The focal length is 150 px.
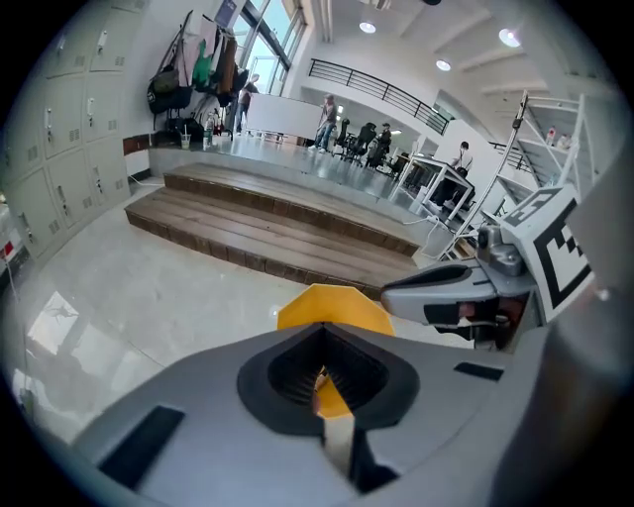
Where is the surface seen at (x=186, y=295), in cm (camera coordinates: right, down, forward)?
(-48.9, 16.5, 43.3)

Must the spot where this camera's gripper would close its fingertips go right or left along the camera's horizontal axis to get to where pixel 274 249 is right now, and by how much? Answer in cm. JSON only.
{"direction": "left", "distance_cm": 19.6}

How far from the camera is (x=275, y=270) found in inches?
24.01

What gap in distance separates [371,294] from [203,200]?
1.051 m

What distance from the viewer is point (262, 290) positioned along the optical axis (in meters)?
0.564

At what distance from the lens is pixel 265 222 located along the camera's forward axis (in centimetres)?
73.9

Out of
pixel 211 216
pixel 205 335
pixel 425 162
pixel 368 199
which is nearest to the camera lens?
pixel 205 335

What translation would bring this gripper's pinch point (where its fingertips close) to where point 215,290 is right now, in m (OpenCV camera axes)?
(-0.403, 0.098, 0.384)

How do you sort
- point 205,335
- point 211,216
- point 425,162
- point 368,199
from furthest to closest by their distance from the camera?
point 425,162 → point 368,199 → point 211,216 → point 205,335

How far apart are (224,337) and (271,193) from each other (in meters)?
0.726

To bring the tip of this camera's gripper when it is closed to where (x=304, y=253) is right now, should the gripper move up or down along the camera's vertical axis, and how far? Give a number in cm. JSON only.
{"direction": "up", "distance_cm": 4.1}

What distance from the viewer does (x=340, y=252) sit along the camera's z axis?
2.417 feet

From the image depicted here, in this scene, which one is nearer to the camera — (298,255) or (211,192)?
(298,255)

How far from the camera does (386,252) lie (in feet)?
2.867

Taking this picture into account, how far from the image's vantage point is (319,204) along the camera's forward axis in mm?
854

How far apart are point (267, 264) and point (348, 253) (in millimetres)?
395

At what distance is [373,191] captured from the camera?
1187 millimetres

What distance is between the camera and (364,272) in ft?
2.210

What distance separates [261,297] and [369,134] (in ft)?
14.620

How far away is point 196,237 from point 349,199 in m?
0.990

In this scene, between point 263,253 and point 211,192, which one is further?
point 211,192

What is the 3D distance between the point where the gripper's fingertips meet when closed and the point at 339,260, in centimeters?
58.3

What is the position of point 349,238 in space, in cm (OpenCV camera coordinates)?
(17.8, -7.7, 86.3)

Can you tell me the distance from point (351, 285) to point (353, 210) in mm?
540

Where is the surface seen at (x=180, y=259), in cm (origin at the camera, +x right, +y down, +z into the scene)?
(-61.4, 3.9, 52.3)

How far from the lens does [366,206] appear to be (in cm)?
110.3

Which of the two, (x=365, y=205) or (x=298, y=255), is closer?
(x=298, y=255)
